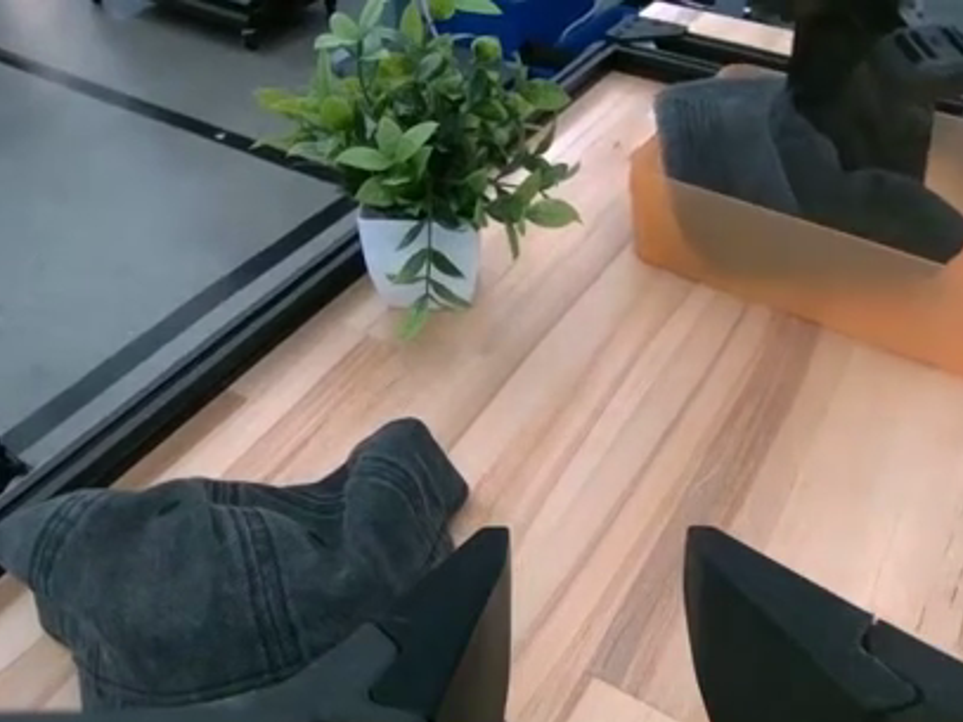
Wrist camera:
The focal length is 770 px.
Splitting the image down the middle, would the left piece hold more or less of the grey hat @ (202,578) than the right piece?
more

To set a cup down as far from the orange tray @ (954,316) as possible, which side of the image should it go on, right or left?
left

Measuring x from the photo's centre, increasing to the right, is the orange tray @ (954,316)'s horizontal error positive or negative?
positive

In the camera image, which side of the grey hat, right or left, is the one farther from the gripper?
left

